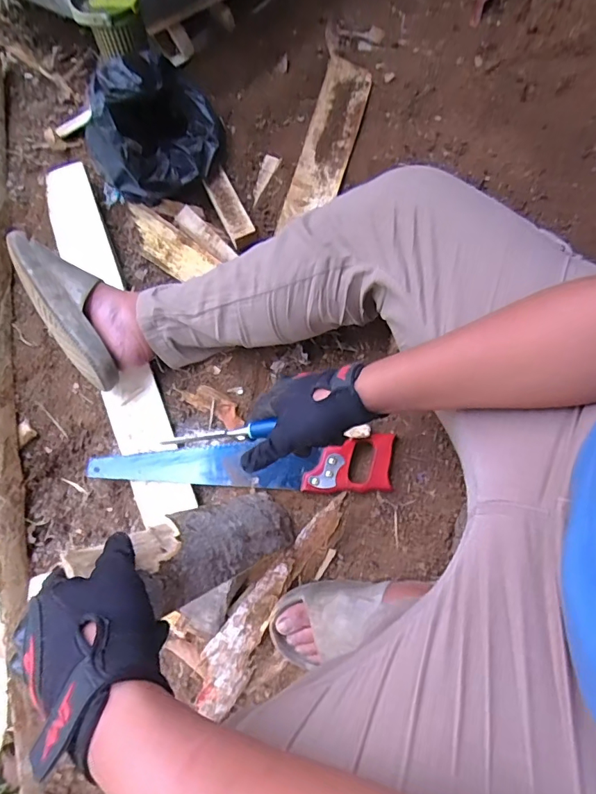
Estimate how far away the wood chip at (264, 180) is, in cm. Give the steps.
Opposite edges: (277, 157), (252, 207)
Actual size ≈ 10.3 cm
Size in pixels = √((277 - 252)² + (207 - 157)²) = 56 px
Focal length ≈ 470 px
Distance = focal length × actual size / size in pixels = 470 × 10.3 / 56 = 86.4 cm
